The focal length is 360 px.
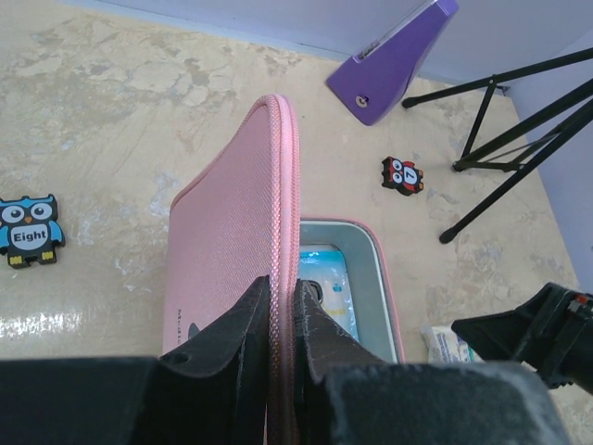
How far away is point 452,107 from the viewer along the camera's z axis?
0.721 metres

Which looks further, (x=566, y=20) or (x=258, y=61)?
(x=566, y=20)

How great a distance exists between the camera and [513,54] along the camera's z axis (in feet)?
2.427

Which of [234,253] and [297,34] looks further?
[297,34]

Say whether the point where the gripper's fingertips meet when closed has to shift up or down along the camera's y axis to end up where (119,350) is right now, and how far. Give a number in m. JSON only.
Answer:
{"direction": "down", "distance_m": 0.102}

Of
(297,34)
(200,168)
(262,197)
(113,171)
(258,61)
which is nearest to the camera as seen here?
(262,197)

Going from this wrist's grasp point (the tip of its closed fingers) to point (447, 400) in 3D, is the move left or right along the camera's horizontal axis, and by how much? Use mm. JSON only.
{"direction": "right", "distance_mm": 21}

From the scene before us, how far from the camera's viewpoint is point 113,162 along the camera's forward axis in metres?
0.419

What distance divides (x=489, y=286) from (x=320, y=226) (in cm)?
35.3

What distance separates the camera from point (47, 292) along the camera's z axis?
1.157 ft

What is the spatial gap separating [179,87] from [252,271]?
0.421m

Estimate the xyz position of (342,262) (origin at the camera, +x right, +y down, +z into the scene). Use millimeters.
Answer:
(53, 49, 479)

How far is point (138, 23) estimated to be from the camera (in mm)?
496

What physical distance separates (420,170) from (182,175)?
14.76 inches

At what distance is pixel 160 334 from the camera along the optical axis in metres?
0.381

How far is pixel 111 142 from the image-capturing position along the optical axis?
426 mm

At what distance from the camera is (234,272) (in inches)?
6.46

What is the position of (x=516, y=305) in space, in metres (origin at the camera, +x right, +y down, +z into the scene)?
(0.364, 0.136, 0.609)

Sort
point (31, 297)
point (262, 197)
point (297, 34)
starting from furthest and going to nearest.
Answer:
1. point (297, 34)
2. point (31, 297)
3. point (262, 197)

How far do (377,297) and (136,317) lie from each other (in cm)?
26.6

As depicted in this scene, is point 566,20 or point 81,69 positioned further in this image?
point 566,20

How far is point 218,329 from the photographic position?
0.300 ft

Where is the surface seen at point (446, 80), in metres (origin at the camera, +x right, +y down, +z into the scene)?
(0.302, -0.305, 0.754)

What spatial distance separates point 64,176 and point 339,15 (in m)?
0.476

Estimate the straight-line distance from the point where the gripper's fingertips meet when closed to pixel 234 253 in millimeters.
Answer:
32

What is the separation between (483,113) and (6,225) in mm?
644

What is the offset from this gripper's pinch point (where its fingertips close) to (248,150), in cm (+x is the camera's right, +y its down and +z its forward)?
(-1.8, -6.1, 2.7)
